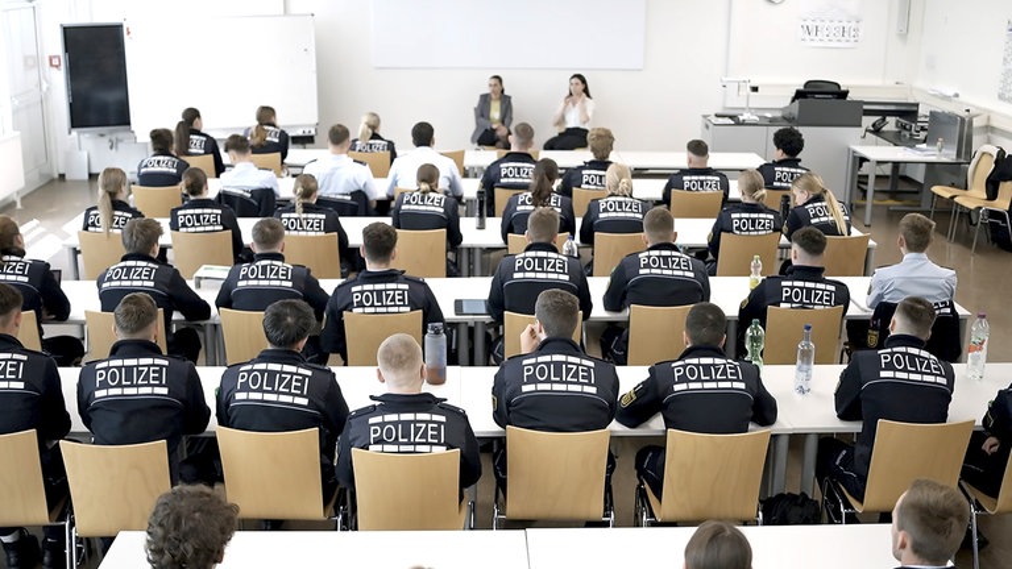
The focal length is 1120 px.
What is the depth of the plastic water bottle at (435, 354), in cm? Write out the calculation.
Edge pixels: (435, 322), (435, 385)
Actual span ≈ 26.8 cm
Span in pixels = 385 - 322 = 63 px
Distance = focal length × actual span / span in pixels = 1120 × 26.8 / 63 = 476.4 cm
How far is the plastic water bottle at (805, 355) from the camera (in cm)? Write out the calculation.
Edge pixels: (807, 324), (802, 395)
Actual span ≈ 30.6 cm
Span in pixels = √((807 - 802)² + (395 - 324)²) = 71 px
Distance = focal length × actual span / span in pixels = 1120 × 30.6 / 71 = 482.7 cm
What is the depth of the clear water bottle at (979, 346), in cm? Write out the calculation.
Edge pixels: (982, 312), (973, 379)
Actual span ≈ 30.5 cm
Span in pixels = √((982 - 973)² + (379 - 312)²) = 68 px
Distance = focal length × actual span / span in pixels = 1120 × 30.5 / 68 = 502.4 cm
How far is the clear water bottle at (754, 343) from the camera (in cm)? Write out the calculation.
Edge pixels: (755, 319), (754, 364)
Actual span ≈ 21.8 cm
Span in pixels = √((755 - 754)² + (364 - 319)²) = 45 px
Distance = focal length × actual span / span in pixels = 1120 × 21.8 / 45 = 542.6 cm
